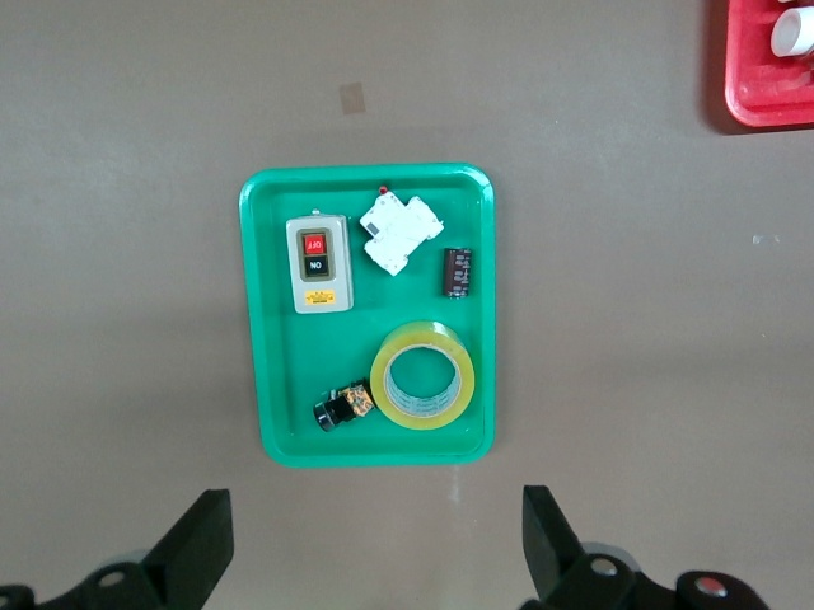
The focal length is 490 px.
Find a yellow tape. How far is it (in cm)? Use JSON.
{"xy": [411, 412], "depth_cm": 53.9}
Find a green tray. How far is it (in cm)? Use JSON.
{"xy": [309, 355], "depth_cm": 56.9}
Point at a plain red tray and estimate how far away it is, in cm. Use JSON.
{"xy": [770, 89], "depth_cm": 50.6}
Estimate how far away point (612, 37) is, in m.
0.499
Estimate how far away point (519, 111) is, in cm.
51.4
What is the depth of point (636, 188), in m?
0.530
